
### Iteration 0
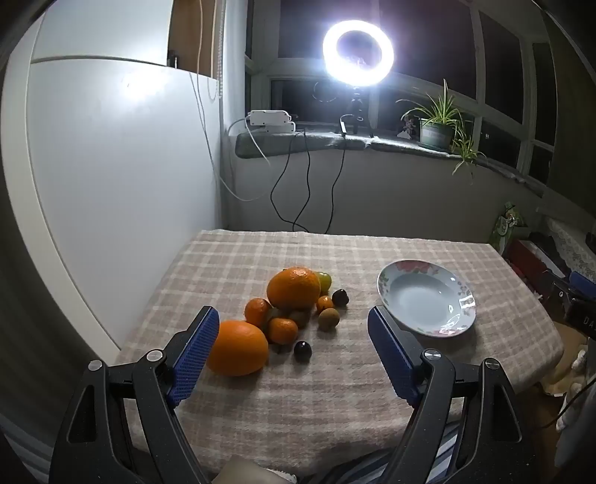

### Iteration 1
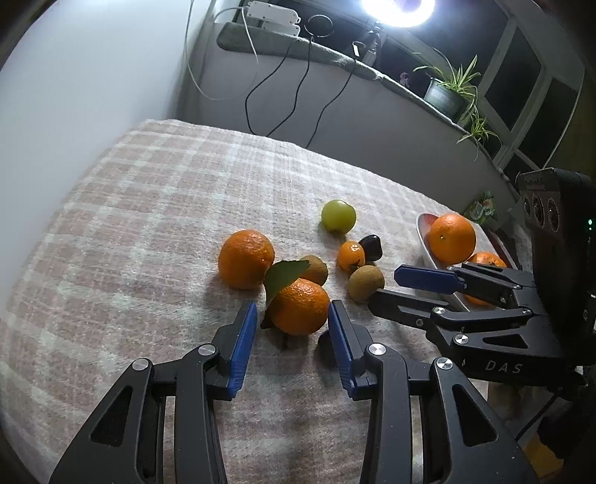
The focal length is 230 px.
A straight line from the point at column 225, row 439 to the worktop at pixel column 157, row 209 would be 0.18m long.
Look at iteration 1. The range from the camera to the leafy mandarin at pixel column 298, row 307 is 0.12m.
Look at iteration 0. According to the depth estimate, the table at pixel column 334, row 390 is 0.22m from the camera.
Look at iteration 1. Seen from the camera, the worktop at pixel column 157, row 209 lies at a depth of 0.17m.
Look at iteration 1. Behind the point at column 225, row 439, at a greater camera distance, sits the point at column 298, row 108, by 0.43m.
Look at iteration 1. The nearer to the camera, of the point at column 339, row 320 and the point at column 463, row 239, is the point at column 339, row 320.
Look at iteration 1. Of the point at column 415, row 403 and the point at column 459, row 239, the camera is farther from the point at column 459, row 239.
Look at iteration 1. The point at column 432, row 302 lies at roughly 0.11m from the camera.
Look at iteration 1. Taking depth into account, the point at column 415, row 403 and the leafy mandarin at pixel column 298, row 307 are 0.12m apart.
